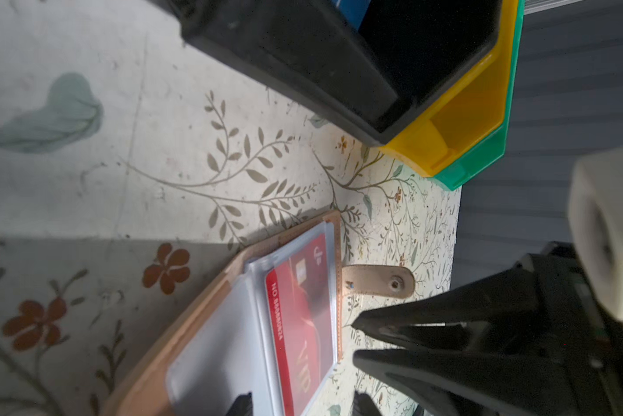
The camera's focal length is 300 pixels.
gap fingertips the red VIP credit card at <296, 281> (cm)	5.9
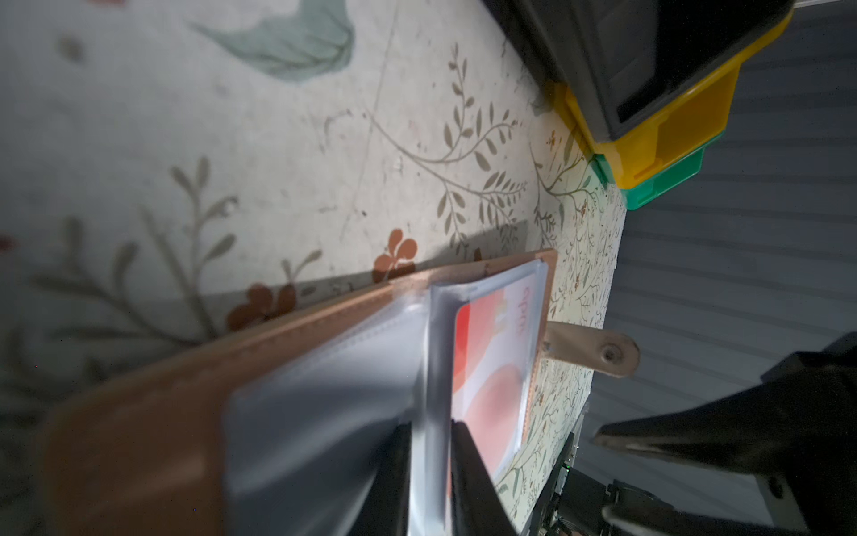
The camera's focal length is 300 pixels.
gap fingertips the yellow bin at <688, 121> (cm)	24.9
